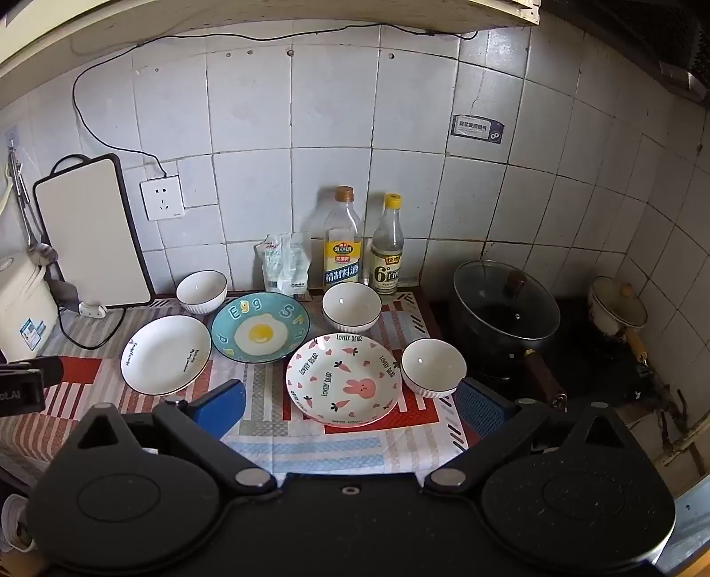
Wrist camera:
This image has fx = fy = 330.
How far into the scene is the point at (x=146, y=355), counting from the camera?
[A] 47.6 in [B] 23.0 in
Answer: B
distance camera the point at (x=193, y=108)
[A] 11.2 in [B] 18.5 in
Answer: B
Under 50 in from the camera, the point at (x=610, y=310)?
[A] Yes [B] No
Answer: A
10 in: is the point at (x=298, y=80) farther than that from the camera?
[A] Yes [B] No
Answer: A
